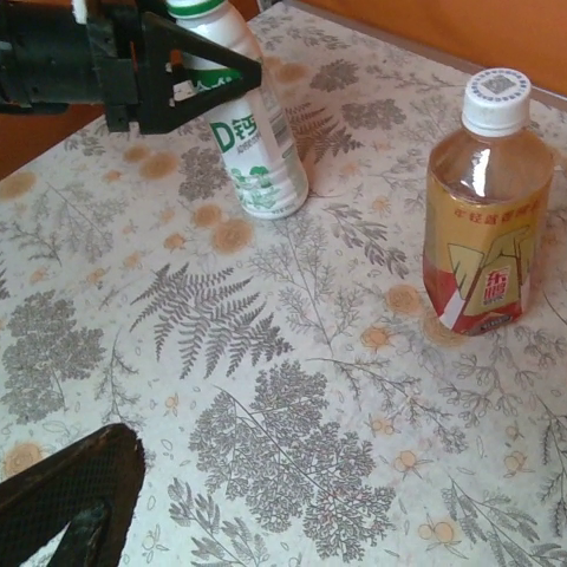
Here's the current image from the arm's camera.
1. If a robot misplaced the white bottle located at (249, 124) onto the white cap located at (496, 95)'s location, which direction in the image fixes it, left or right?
left
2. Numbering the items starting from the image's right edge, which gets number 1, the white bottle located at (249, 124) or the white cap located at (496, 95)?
the white cap
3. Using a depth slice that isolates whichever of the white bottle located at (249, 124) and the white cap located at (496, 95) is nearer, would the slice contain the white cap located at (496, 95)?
yes
